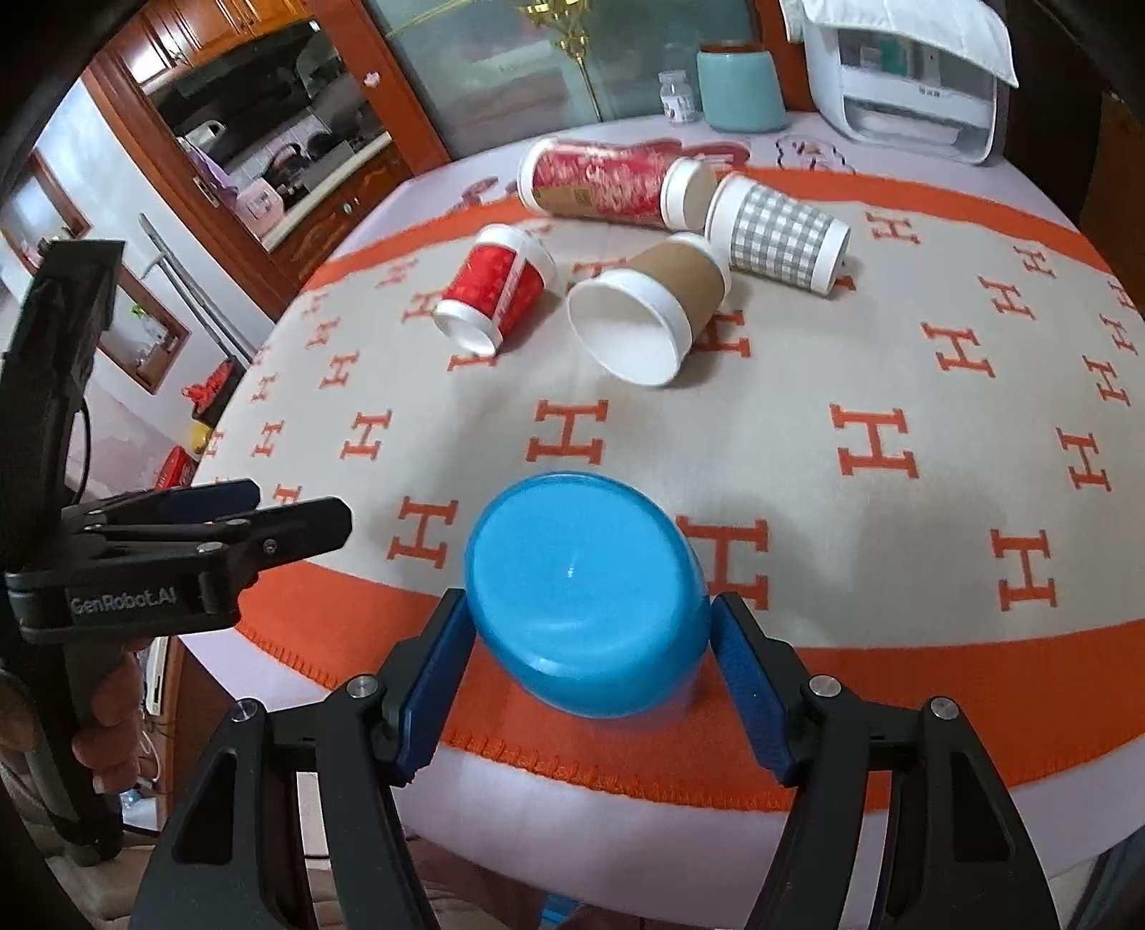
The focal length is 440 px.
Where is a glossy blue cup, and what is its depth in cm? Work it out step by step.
Pixel: (586, 592)
Opposite edges: (482, 637), (692, 553)
Span in the image = √((692 - 482)² + (637 - 553)²) = 226 px
True span ≈ 5.4 cm
Distance from the camera = focal length × true span / span in the image = 440 × 5.4 / 226 = 10.5 cm
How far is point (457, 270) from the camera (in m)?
0.40
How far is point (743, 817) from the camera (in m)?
0.15
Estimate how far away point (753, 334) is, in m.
0.26
